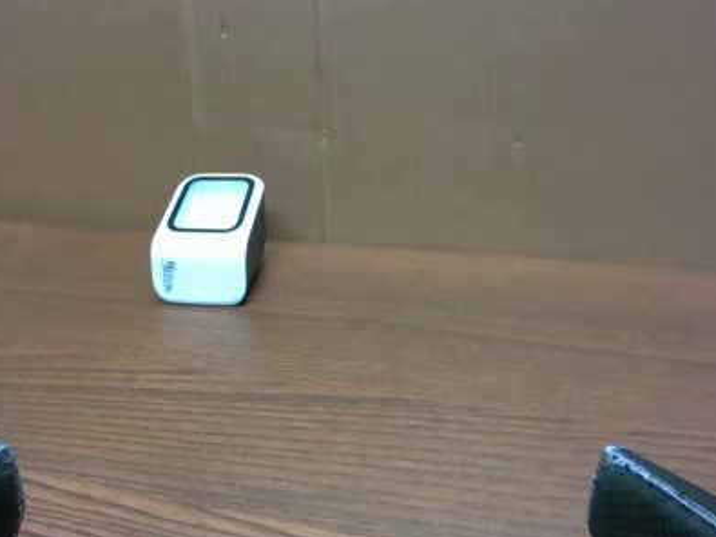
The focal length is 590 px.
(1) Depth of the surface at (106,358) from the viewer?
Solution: 0.451 m.
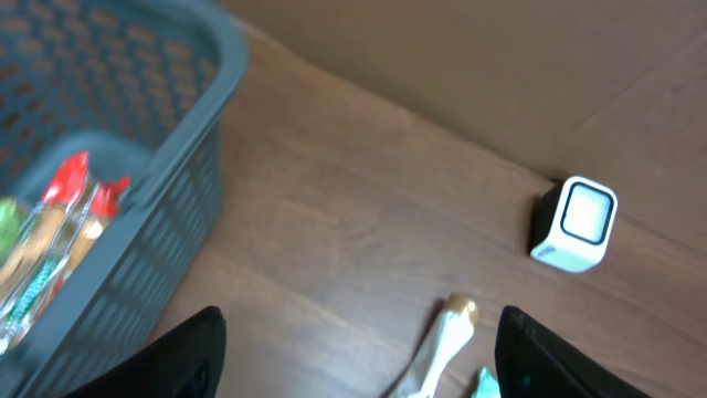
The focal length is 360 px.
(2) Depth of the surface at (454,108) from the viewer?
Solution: 0.618 m.
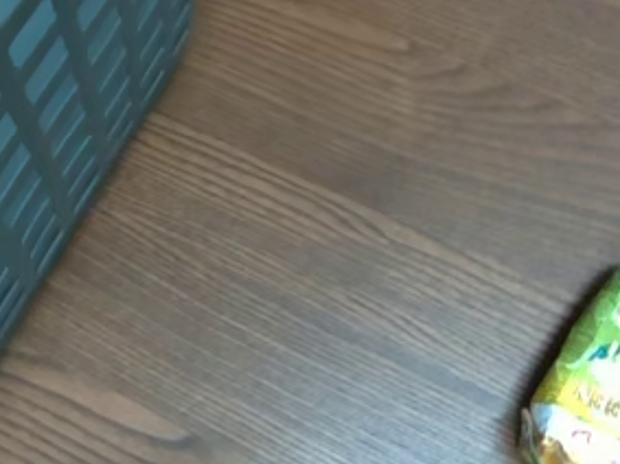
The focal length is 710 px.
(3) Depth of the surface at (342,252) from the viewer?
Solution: 0.416 m.
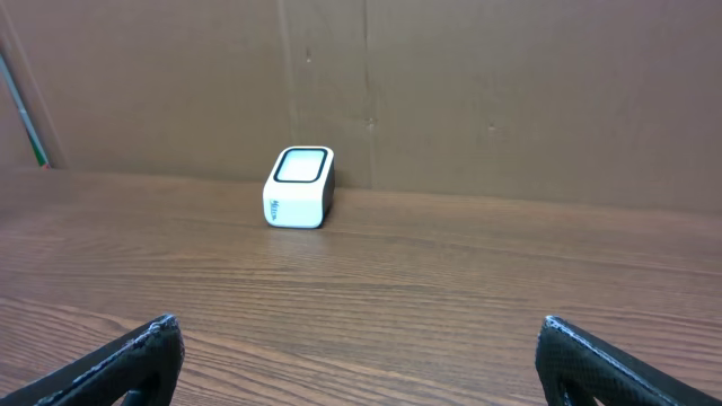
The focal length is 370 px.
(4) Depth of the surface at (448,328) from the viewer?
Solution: 0.346 m.
